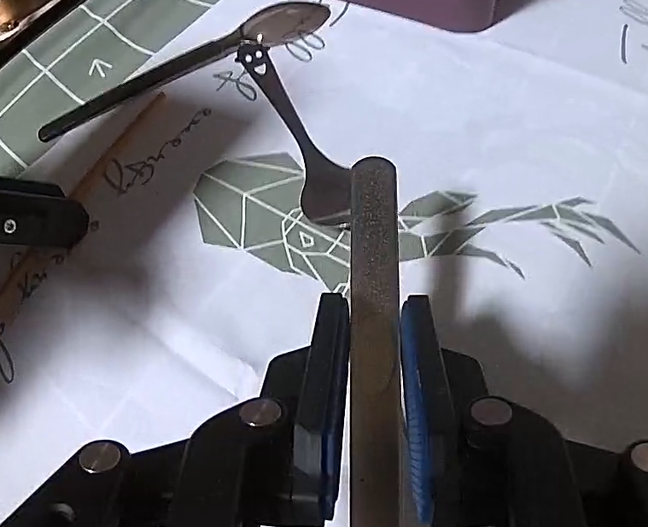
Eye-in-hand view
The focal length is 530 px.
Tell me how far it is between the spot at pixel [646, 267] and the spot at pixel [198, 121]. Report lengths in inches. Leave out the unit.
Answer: 7.6
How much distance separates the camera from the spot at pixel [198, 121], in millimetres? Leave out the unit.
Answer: 226
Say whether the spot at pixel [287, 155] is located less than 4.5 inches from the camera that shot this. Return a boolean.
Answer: false
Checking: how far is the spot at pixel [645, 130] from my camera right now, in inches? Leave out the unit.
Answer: 7.2
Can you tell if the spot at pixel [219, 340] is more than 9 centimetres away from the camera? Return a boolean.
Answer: true
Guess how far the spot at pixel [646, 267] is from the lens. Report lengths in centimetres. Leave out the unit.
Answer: 15.5
